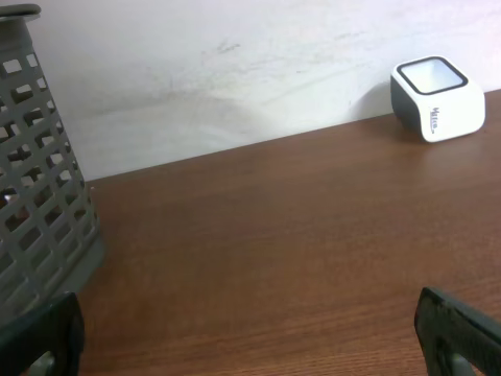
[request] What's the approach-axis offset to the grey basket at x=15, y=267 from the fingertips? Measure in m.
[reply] 0.165m
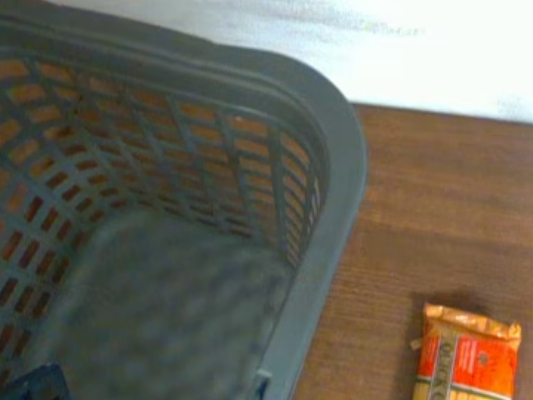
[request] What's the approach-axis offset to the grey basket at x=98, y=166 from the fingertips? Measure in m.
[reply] 0.347m
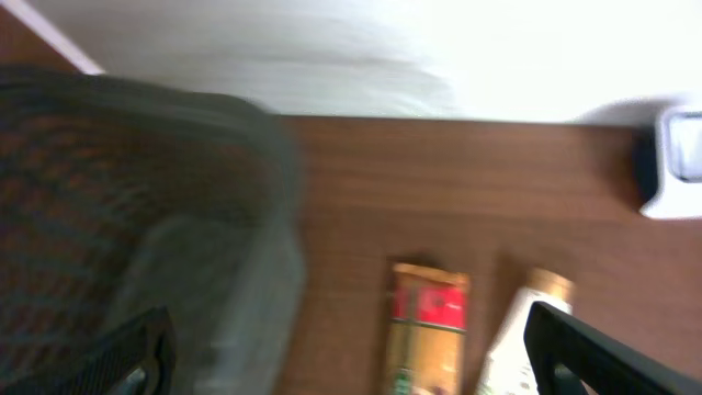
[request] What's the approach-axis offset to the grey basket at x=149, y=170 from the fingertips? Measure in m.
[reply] 0.284m
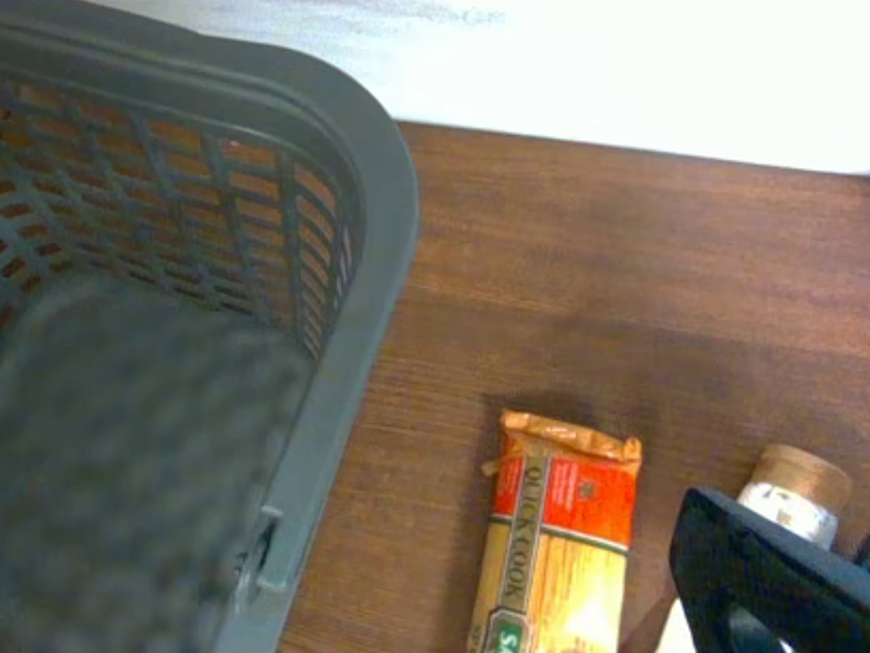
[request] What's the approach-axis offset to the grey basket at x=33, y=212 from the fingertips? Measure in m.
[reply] 0.343m
